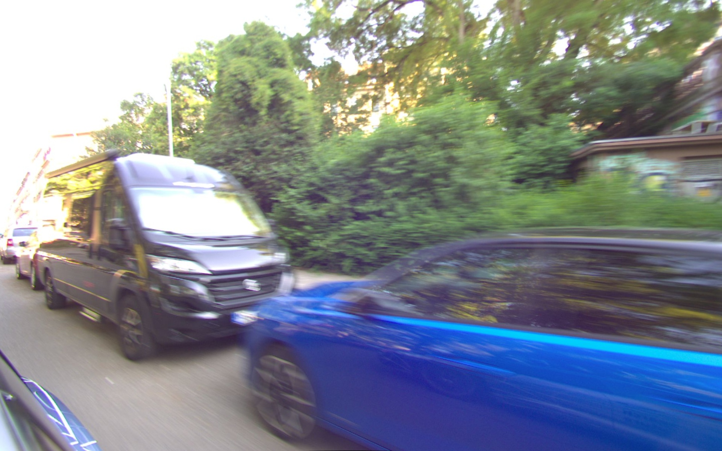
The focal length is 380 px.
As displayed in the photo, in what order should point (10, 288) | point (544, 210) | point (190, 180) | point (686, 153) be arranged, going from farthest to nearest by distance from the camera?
point (686, 153) → point (10, 288) → point (544, 210) → point (190, 180)

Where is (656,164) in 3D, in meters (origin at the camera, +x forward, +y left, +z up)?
(9.87, -7.91, 1.53)

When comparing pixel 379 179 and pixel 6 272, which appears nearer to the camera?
pixel 379 179

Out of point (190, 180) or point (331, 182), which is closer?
point (190, 180)

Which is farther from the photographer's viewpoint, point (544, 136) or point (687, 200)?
point (544, 136)

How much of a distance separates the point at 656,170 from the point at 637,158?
5.80 feet

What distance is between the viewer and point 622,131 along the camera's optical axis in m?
17.8

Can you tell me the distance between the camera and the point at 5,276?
11.1m

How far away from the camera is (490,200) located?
794cm

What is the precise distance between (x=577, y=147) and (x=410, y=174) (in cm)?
582

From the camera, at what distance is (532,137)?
12711 mm

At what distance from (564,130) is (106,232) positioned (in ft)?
42.4

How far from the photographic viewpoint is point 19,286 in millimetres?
9353

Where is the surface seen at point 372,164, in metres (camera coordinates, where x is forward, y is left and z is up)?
(10.25, -0.45, 1.59)

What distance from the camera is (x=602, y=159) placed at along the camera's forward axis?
10.2 m

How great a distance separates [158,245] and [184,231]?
49cm

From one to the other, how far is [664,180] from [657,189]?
1245mm

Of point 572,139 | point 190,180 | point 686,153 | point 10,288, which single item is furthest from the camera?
point 572,139

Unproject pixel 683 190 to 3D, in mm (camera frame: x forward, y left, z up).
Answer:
(8387, -7330, 731)

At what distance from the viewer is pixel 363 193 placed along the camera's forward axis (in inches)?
376

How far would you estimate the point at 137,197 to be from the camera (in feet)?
15.5

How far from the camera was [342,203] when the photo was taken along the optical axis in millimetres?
9516

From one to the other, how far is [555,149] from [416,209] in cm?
638
